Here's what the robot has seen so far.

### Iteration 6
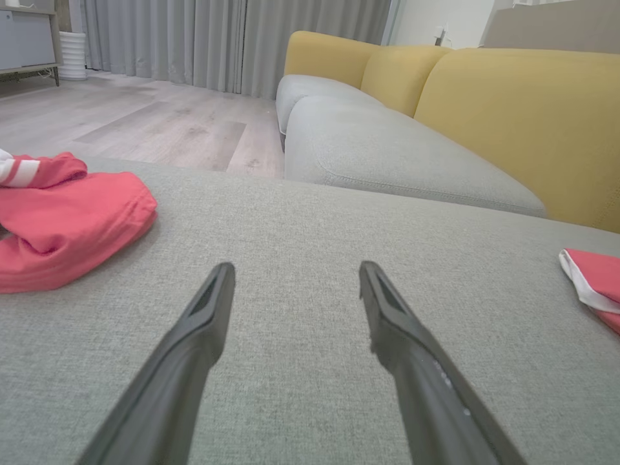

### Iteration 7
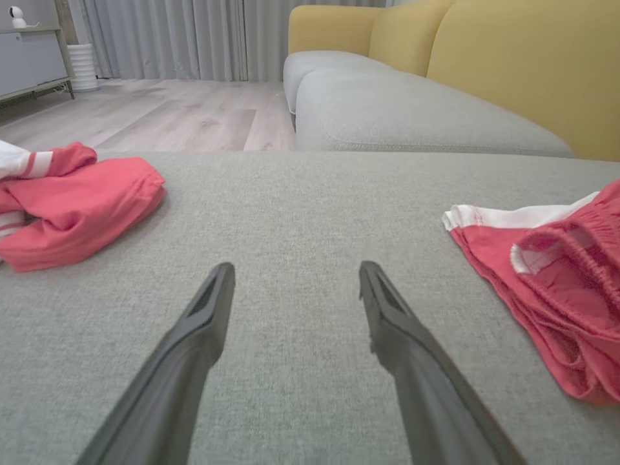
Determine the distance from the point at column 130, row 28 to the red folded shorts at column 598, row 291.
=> 4.09 m
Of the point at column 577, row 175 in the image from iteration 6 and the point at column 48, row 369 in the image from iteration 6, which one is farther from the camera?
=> the point at column 577, row 175 in the image from iteration 6
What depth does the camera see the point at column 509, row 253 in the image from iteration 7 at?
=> 0.21 m
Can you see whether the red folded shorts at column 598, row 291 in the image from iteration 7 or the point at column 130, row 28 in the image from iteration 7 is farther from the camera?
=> the point at column 130, row 28 in the image from iteration 7
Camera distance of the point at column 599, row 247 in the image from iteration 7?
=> 0.17 m
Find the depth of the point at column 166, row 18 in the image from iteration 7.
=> 3.09 m
